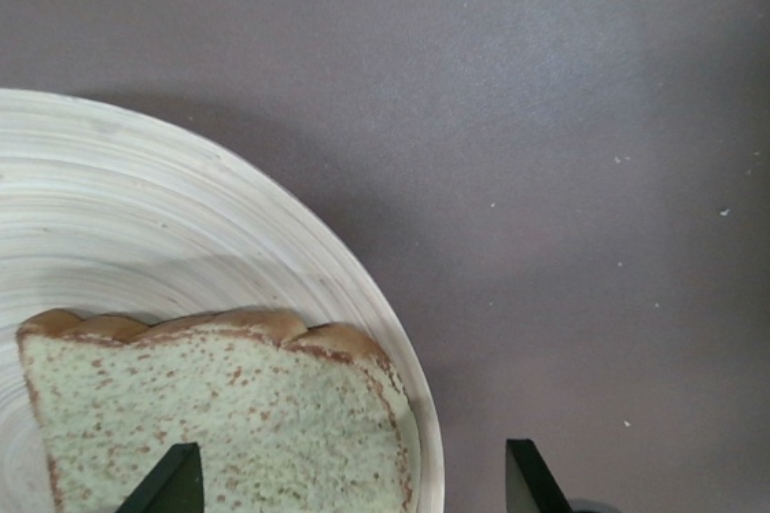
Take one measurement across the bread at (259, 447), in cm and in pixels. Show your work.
Actual size: about 13.7 cm
Edges: (45, 447), (417, 447)
Size in pixels = 417 - 45 = 372 px
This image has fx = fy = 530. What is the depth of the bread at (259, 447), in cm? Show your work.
Distance from the camera = focal length * actual size / size in pixels = 530 * 13.7 / 372 = 19.5 cm
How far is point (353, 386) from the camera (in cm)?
18.8
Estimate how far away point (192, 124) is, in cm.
19.7
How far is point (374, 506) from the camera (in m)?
0.203
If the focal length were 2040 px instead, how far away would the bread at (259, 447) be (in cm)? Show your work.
Distance from the camera = focal length * actual size / size in pixels = 2040 * 13.7 / 372 = 75.1 cm
